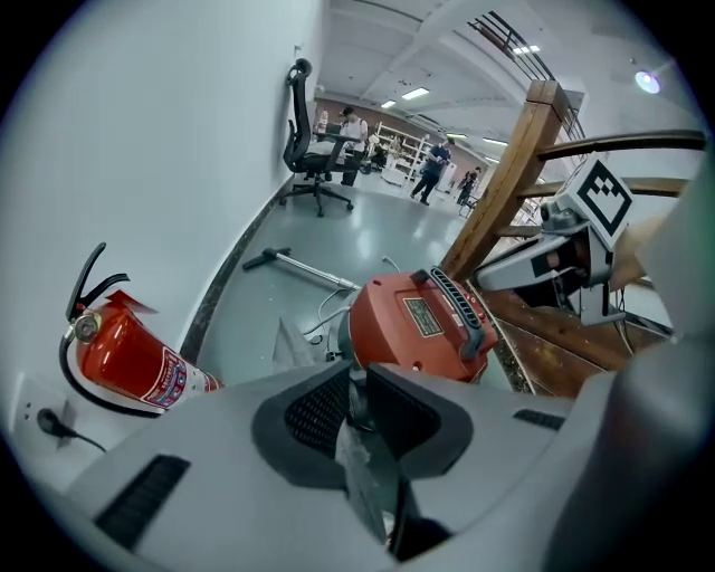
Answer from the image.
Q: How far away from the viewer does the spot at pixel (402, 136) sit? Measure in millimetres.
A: about 3868 millimetres
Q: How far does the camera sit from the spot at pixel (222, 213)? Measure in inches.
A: about 21.8 inches
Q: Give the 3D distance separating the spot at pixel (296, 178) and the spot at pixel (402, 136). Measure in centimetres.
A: about 417.1 centimetres
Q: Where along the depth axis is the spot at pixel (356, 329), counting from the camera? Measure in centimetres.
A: about 22.1 centimetres
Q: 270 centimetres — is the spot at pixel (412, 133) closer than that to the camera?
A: no
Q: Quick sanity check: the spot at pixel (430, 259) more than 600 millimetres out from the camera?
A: yes
